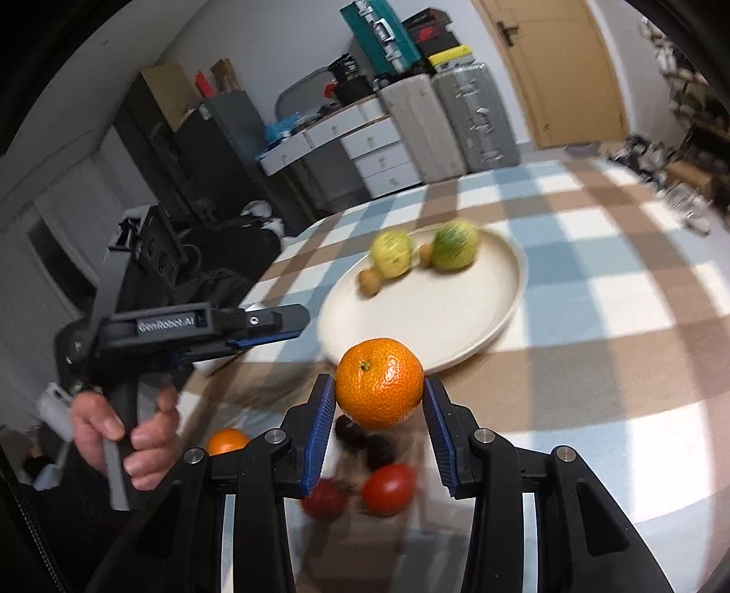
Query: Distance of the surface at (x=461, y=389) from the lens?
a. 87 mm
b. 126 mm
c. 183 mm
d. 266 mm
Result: c
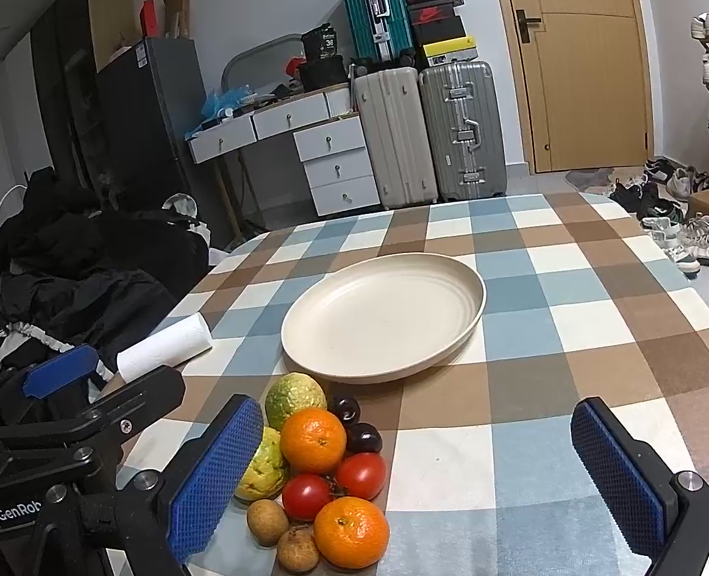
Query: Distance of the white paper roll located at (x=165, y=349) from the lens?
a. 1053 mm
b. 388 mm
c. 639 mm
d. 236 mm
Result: b
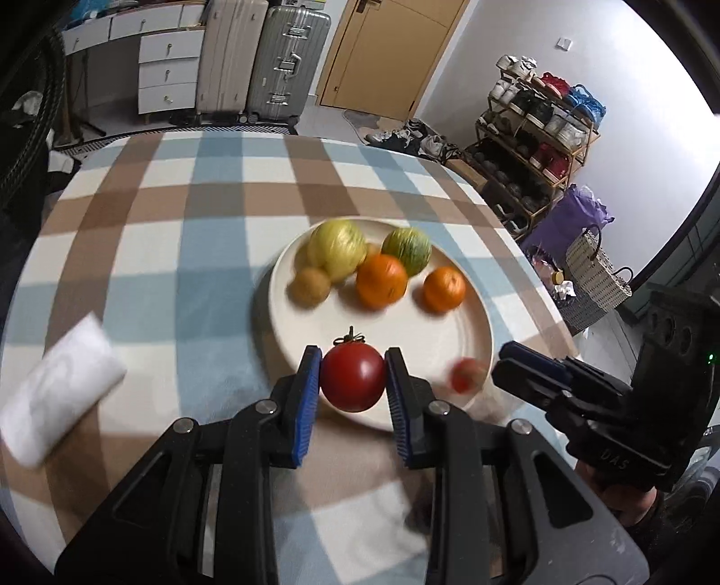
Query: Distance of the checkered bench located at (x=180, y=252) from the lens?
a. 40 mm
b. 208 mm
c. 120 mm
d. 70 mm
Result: b
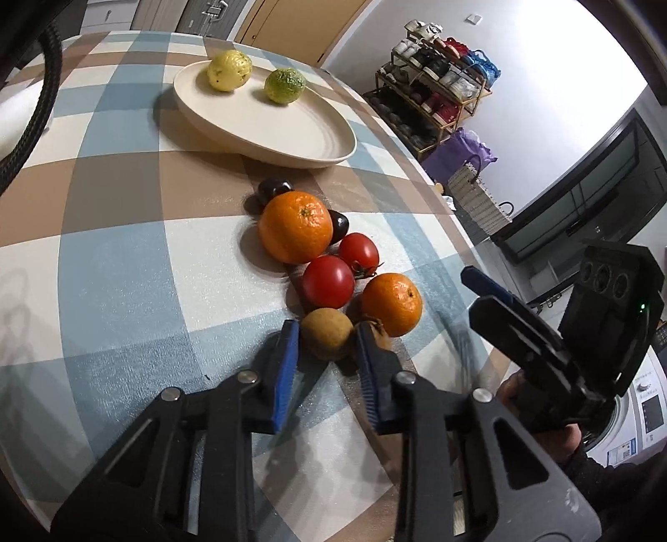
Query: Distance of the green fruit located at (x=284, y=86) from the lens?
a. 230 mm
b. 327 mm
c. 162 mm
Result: a
